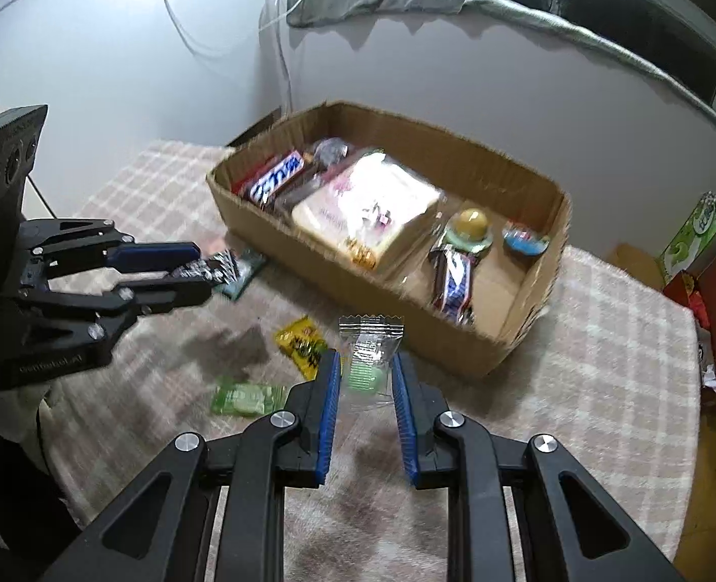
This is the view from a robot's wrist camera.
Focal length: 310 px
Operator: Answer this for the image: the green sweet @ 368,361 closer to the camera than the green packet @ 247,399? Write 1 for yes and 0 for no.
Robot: 1
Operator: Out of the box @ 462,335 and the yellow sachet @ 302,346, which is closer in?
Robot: the box
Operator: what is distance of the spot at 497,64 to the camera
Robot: 440 mm
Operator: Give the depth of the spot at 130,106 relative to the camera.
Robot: 353 mm
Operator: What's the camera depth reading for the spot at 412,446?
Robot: 72 mm
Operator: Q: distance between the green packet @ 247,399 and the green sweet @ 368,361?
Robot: 92 mm
